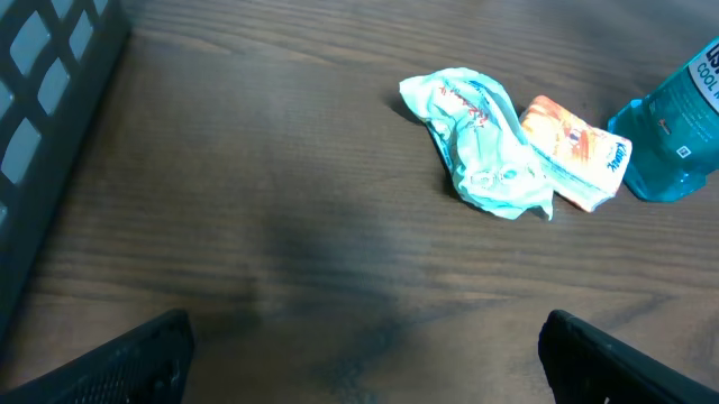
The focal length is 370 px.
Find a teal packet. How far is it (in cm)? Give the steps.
Pixel: (457, 100)
Edges: (440, 71), (522, 211)
Apparent span = √((522 − 440)² + (211 − 71)²) = 162 px
Real span ≈ 10.2 cm
Depth = focal length × real span ÷ apparent span = 370 × 10.2 ÷ 162 = 23.3 cm
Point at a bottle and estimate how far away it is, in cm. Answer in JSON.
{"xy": [667, 122], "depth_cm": 23.8}
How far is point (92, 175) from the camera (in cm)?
19.3
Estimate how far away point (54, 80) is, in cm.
15.8
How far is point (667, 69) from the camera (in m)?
0.356
